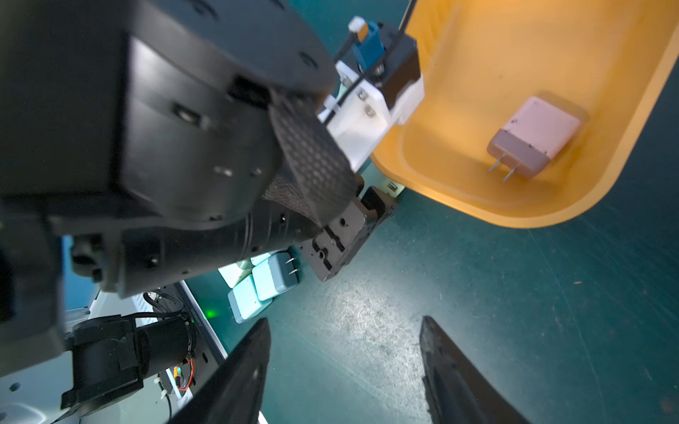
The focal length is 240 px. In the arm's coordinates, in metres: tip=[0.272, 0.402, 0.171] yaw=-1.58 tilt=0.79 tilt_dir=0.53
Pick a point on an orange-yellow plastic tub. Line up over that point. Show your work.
Orange-yellow plastic tub: pixel (588, 55)
Where the gripper would land: (419, 288)
Gap right in the image ≈ 0.143 m
Gap up in the image ≈ 0.180 m
Image right, in the arm's axes = (cos(yaw), sin(yaw)) = (cos(-1.58), sin(-1.58)) = (-0.009, -1.000)
Image up, in the arm's axes = (-sin(yaw), cos(yaw)) = (1.000, -0.009)
Move = gap right * image right + gap up * image up = 0.143 * (-0.009, -1.000) + 0.180 * (1.000, -0.009) = (0.179, -0.145) m
New position = tip + move = (0.272, 0.402) + (0.179, -0.145) = (0.451, 0.257) m
Distance to move = sqrt(0.179^2 + (-0.145)^2) = 0.230 m
Lined up already (within 0.02 m)? 0.230 >= 0.02, so no
